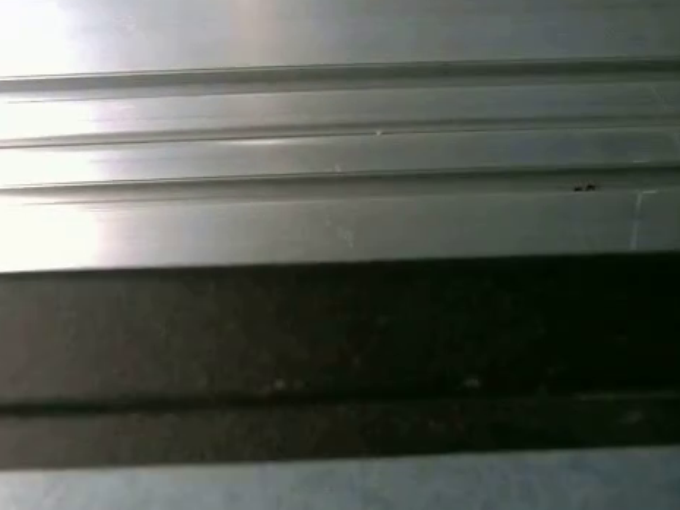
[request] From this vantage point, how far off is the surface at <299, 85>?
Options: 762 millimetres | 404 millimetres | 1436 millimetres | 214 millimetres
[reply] 214 millimetres
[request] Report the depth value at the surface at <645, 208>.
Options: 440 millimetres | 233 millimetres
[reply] 233 millimetres
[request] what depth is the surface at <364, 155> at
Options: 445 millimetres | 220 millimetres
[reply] 220 millimetres
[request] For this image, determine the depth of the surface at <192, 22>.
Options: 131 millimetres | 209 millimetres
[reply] 209 millimetres
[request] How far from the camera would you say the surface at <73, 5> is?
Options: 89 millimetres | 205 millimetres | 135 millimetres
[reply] 205 millimetres
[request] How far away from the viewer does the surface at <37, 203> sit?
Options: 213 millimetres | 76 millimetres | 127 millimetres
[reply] 213 millimetres
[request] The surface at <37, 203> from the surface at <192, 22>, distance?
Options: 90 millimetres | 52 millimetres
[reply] 90 millimetres
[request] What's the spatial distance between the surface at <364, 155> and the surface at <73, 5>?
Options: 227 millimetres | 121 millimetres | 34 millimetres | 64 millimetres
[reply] 121 millimetres
